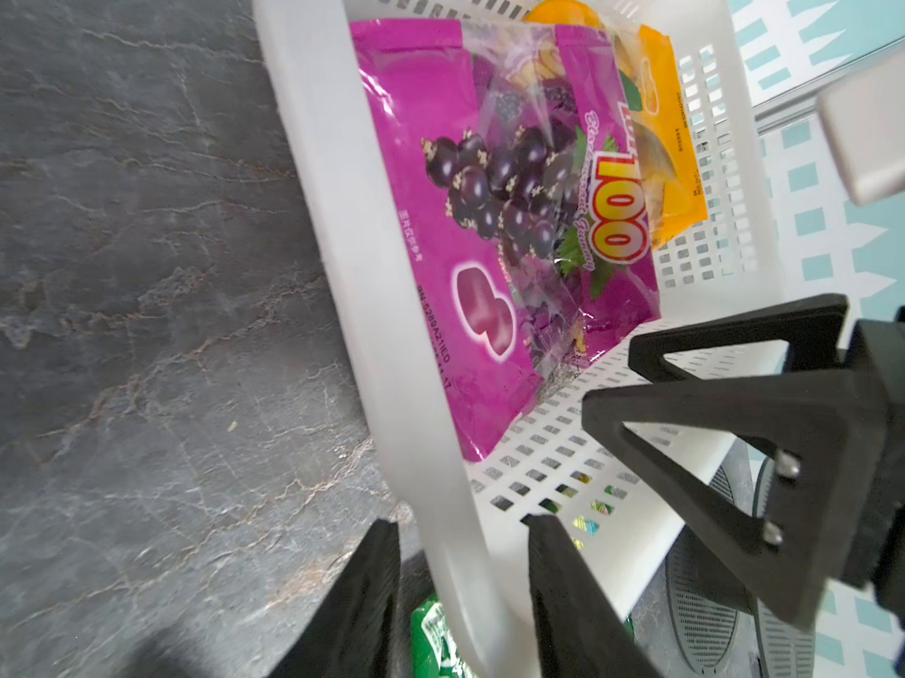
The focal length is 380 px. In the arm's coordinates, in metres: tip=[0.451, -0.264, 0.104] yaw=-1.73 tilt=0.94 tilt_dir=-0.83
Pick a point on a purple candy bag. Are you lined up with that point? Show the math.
Purple candy bag: pixel (496, 230)
Where the gripper would land if lowered vertically: (322, 489)
Gap right in the picture: about 0.042 m
Gap up in the picture: about 0.099 m
Picture right, in the arm's axes = (cos(yaw), sin(yaw)) = (cos(-1.73), sin(-1.73)) = (-0.159, -0.987)
Picture up, in the arm's axes = (-sin(yaw), cos(yaw)) = (0.987, -0.159)
Move = gap right * picture right + gap up * picture up = 0.042 * (-0.159, -0.987) + 0.099 * (0.987, -0.159) = (0.091, -0.057) m
Goal = tip + move = (0.451, -0.264) + (0.091, -0.057) = (0.542, -0.321) m
Distance to move = sqrt(0.091^2 + (-0.057)^2) = 0.107 m
Lined up (within 0.02 m)? 0.107 >= 0.02, so no
